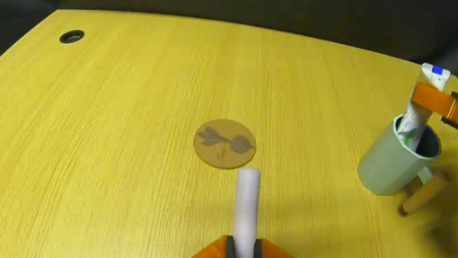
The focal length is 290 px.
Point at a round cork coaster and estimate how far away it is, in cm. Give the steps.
Pixel: (222, 139)
Opposite edges: (193, 143), (255, 143)
Size in pixels = 255 - 193 = 62 px
True size ~ 8.3 cm
Depth = focal length * true size / size in pixels = 290 * 8.3 / 62 = 38.8 cm
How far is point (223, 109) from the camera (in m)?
0.427
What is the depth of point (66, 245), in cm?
23.6
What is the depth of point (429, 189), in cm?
28.4
